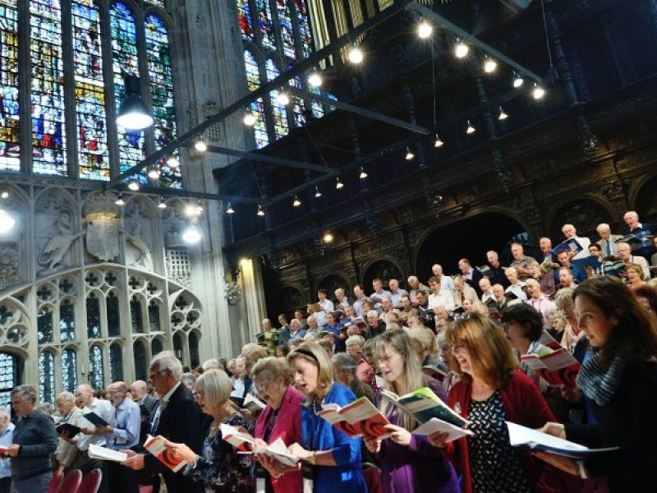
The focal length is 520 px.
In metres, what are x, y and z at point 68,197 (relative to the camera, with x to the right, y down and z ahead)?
(-6.34, -1.20, 13.63)

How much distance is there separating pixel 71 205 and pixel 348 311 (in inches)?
324

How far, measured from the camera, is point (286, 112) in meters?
18.3

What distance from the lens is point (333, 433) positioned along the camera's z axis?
2.76 metres

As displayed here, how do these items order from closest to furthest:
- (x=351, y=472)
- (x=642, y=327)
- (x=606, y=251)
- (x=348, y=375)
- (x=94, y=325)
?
(x=642, y=327) → (x=351, y=472) → (x=348, y=375) → (x=606, y=251) → (x=94, y=325)

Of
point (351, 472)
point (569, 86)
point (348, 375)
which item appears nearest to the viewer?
point (351, 472)

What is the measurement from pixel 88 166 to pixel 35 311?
4.03 metres

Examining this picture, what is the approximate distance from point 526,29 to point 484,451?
9056mm

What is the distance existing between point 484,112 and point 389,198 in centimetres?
276

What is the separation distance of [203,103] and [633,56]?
11563mm

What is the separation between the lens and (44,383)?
12.3 m

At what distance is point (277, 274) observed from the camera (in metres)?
14.2

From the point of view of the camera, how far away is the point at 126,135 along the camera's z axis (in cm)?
1524

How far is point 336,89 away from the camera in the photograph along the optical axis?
1493 centimetres

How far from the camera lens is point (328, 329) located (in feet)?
31.7

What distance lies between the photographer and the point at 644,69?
803 cm

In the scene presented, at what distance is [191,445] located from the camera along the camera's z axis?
146 inches

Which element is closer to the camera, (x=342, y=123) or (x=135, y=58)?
(x=342, y=123)

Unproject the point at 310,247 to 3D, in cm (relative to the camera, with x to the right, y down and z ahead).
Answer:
(-43, 3, 1315)

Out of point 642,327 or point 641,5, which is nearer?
point 642,327

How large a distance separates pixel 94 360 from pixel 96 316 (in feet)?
3.47

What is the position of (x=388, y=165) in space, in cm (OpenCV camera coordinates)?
(136, -179, 1144)

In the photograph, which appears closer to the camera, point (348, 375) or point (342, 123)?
point (348, 375)
